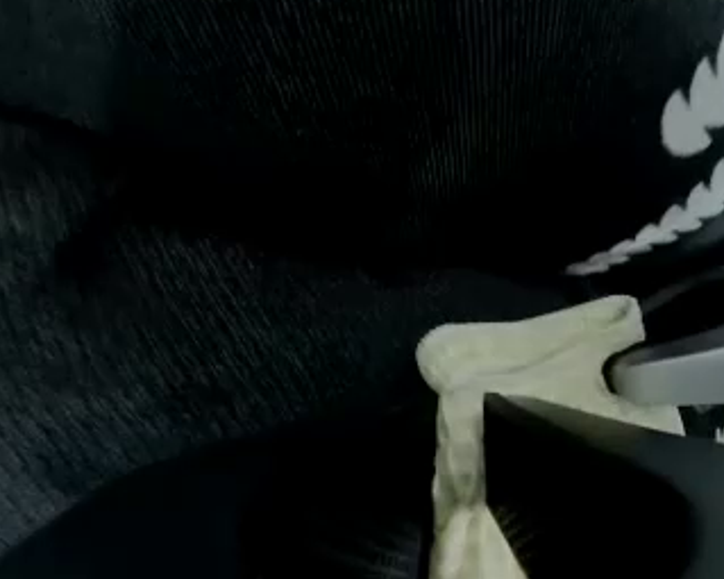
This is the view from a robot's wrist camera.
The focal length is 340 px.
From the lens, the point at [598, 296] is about 8.2 inches away.
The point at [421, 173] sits 4.5 inches from the camera.
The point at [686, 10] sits 2.2 inches from the camera.
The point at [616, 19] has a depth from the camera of 2.5 inches.
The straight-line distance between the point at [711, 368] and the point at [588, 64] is 5.3 inches.
